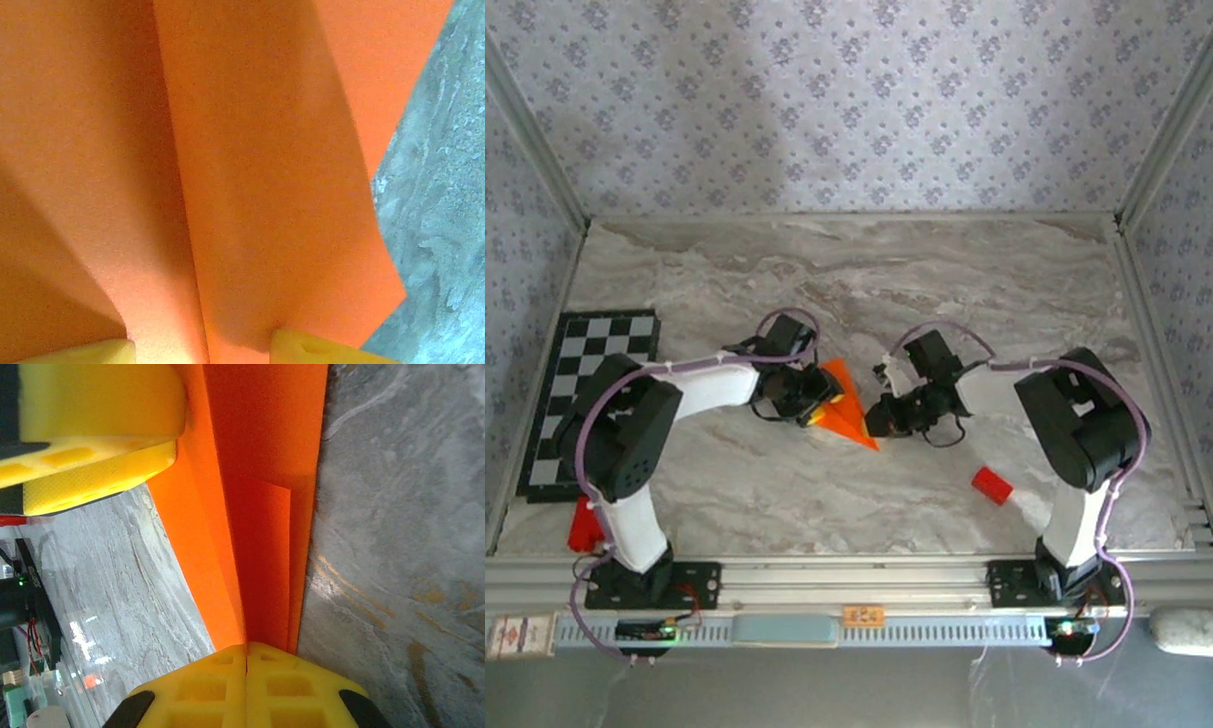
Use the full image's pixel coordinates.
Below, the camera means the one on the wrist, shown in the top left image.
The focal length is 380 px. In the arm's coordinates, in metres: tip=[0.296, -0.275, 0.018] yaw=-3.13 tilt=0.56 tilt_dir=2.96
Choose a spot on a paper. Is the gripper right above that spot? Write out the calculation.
Paper: pixel (260, 171)
Going straight down, the gripper lands at: (184, 338)
Error right in the image ~ 0.018 m
Error up in the image ~ 0.043 m
Image right, in the arm's axes = (cos(yaw), sin(yaw)) = (cos(-3.13), sin(-3.13)) = (-1.000, -0.012)
Image up, in the arm's axes = (-sin(yaw), cos(yaw)) = (0.012, -1.000)
Move = error right * image right + error up * image up = 0.018 * (-1.000, -0.012) + 0.043 * (0.012, -1.000) = (-0.017, -0.043) m
Target = tip + move = (0.296, -0.275) + (-0.017, -0.043) = (0.279, -0.318) m
Distance to move = sqrt((-0.017)**2 + (-0.043)**2) = 0.046 m
Lined up (within 0.02 m)? 0.046 >= 0.02, so no
